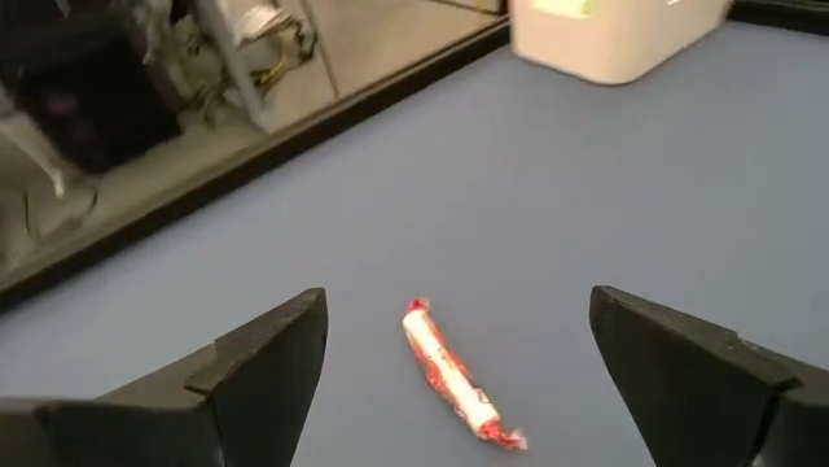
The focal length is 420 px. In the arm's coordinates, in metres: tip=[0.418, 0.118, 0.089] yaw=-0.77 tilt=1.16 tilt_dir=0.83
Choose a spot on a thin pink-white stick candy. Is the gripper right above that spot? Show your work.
Thin pink-white stick candy: at (450, 385)
Spot straight below the gripper: (459, 440)
Error right in the picture: about -0.002 m
Error up in the picture: about 0.019 m
Picture right, in the arm's axes = (cos(yaw), sin(yaw)) = (cos(-0.77), sin(-0.77)) = (0.718, -0.696)
Picture up, in the arm's axes = (-sin(yaw), cos(yaw)) = (0.696, 0.718)
Move = error right * picture right + error up * picture up = -0.002 * (0.718, -0.696) + 0.019 * (0.696, 0.718) = (0.012, 0.015) m
Target = tip + move = (0.418, 0.118) + (0.012, 0.015) = (0.430, 0.133) m
Distance to move = sqrt(0.012^2 + 0.015^2) = 0.019 m
Lined up (within 0.02 m)? 0.019 < 0.02, so yes
